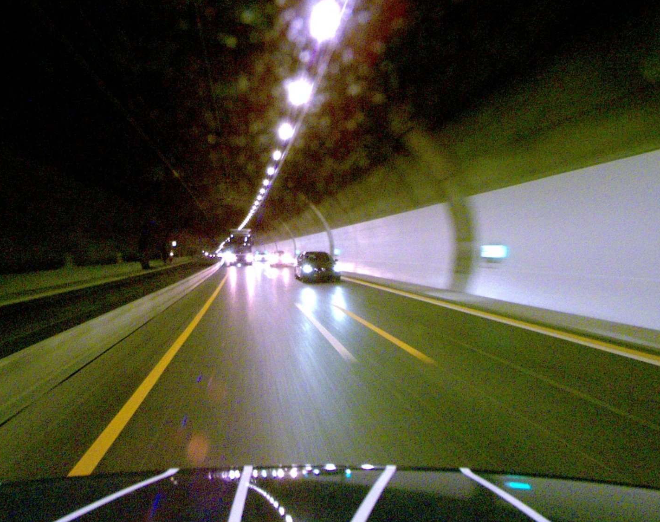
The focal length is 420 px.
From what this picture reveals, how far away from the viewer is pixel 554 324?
30.6ft

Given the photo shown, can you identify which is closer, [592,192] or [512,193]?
[592,192]

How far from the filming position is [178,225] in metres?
54.5

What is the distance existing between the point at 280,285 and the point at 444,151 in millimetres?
9606

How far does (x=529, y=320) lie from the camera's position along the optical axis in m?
9.85

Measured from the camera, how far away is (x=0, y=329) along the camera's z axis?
8.57 metres

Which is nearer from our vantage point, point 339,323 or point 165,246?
point 339,323

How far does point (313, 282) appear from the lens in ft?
69.7

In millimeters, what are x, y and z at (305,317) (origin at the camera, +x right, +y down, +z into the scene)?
(-669, 1362, 10303)

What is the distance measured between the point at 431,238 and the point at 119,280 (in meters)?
18.8

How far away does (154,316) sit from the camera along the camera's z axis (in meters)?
9.23

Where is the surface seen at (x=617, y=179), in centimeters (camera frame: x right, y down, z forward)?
(508, -150, 886)

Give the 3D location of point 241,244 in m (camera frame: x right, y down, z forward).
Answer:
(-9.97, -1.82, 45.62)

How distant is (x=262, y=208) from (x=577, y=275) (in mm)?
47440

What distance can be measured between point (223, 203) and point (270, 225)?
37.9 ft

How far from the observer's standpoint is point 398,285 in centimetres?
1845

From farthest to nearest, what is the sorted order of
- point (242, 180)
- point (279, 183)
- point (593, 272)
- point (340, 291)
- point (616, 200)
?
point (242, 180)
point (279, 183)
point (340, 291)
point (593, 272)
point (616, 200)

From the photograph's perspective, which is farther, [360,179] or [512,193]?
[360,179]

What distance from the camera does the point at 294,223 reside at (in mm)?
47142

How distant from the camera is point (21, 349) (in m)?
6.84

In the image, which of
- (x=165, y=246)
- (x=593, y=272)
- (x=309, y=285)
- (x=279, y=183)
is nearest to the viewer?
(x=593, y=272)

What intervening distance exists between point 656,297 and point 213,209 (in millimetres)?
55748

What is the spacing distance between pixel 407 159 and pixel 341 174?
23.8ft
